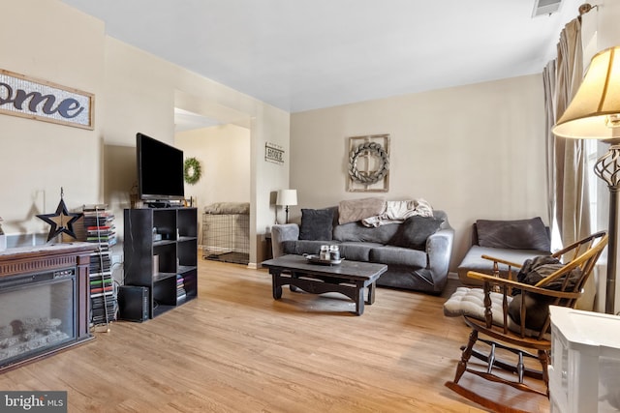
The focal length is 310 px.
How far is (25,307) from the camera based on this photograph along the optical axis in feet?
6.65

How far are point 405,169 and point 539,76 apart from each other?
1865 mm

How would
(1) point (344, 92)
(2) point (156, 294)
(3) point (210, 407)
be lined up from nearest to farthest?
(3) point (210, 407) → (2) point (156, 294) → (1) point (344, 92)

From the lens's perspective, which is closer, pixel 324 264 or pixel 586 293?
pixel 586 293

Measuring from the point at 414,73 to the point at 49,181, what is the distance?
3764 mm

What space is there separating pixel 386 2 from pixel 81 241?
3.07 m

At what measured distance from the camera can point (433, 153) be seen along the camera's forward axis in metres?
4.36

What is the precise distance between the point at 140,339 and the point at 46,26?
8.02 ft

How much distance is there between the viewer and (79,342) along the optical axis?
86.5 inches

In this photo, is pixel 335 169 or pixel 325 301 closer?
pixel 325 301

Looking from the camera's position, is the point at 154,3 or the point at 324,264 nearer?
the point at 154,3

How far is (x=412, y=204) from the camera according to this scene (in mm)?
4316

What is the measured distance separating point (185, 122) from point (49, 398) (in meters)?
5.13

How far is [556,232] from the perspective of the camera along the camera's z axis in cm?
292

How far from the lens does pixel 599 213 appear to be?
211cm

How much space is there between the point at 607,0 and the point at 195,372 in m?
3.29

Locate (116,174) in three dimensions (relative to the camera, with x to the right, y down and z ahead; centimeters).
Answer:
(-181, -30, 294)

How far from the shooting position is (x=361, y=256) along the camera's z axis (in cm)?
377

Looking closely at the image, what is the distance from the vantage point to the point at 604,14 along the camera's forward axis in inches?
74.7

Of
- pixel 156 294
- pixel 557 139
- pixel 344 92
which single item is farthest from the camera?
pixel 344 92

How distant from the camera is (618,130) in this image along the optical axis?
58.0 inches

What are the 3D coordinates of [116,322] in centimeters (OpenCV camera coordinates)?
(-162, 97, 262)

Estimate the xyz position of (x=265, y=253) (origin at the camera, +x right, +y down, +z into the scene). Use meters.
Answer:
(-0.69, 0.74, 4.93)
